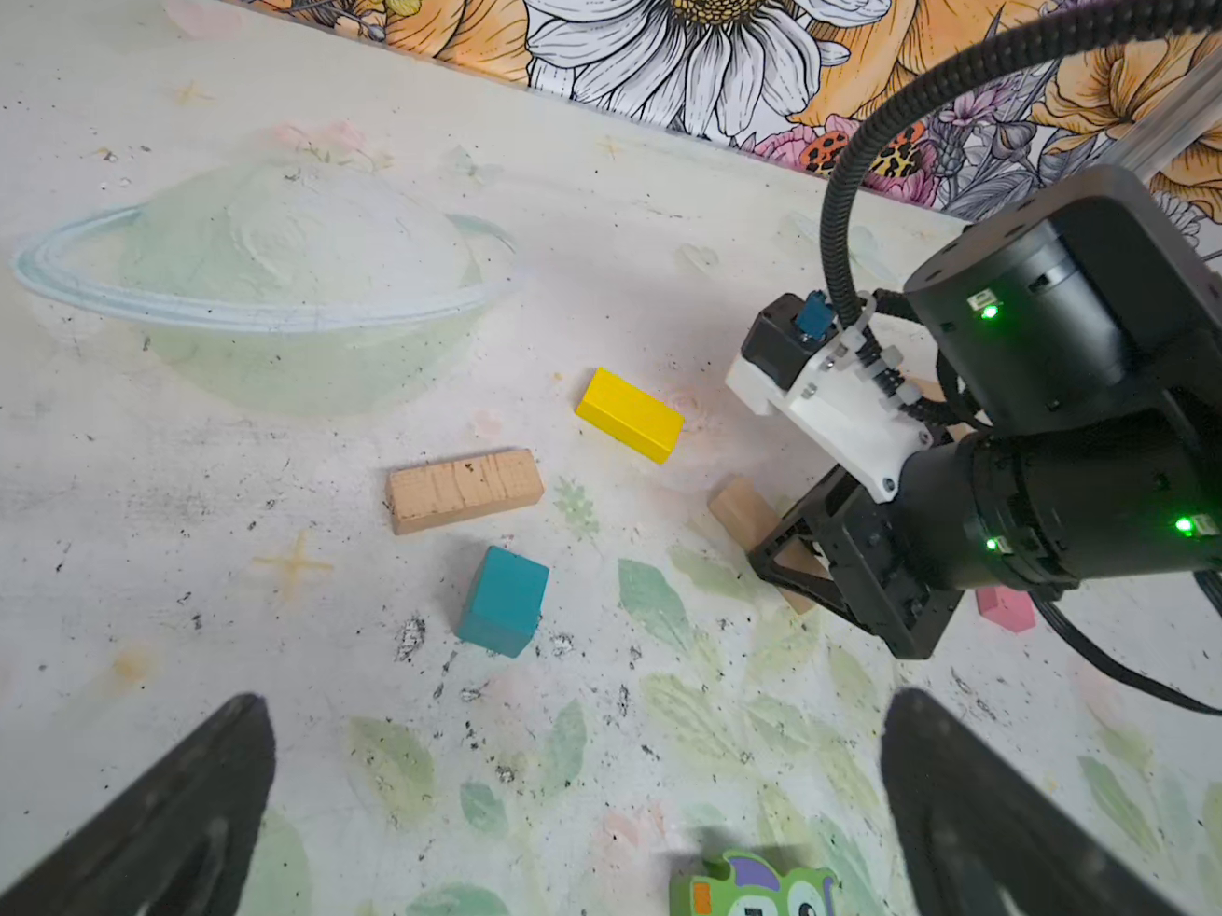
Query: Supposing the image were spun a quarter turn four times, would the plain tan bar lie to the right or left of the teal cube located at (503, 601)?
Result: right
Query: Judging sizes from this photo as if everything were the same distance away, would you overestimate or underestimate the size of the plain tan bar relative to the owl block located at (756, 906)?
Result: underestimate
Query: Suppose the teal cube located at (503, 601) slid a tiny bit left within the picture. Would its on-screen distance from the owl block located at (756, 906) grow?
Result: yes
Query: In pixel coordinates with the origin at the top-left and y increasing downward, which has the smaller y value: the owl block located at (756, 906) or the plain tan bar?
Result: the plain tan bar
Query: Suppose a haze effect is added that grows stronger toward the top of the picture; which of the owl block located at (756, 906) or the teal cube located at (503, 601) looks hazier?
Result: the teal cube
